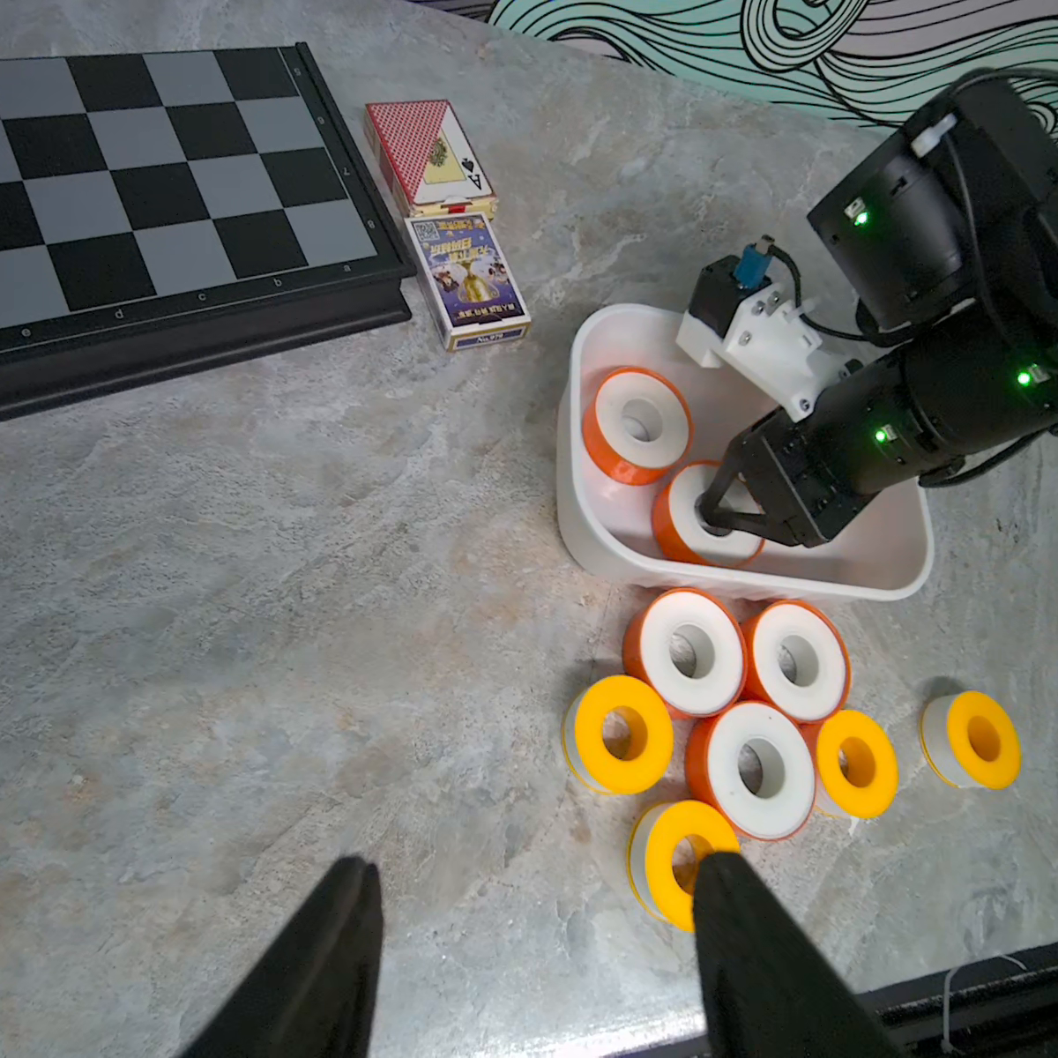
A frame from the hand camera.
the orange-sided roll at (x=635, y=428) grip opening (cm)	7.7
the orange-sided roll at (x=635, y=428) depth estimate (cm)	39.8
